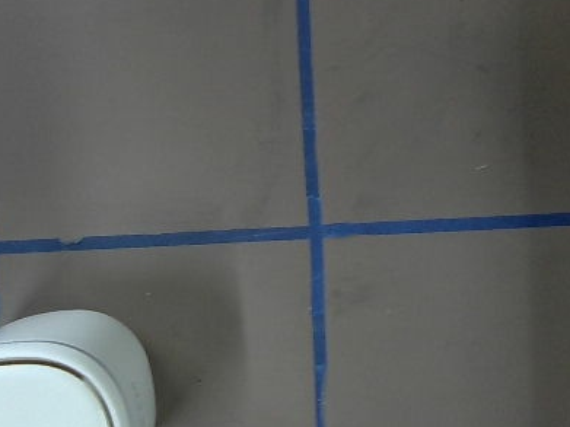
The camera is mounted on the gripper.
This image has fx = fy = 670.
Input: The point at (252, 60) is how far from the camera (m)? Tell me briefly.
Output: From the lens, the point at (252, 60) is about 0.474 meters away.
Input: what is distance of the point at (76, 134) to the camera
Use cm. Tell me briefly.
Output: The distance between the lens and the point at (76, 134) is 47.2 centimeters.
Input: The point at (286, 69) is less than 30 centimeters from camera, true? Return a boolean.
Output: False
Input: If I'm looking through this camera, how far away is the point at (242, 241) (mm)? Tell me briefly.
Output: The distance from the camera to the point at (242, 241) is 483 millimeters.
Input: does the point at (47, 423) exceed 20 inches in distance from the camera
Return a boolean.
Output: False
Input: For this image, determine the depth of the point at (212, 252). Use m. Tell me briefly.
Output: From the viewpoint of this photo, the point at (212, 252) is 0.483 meters away.
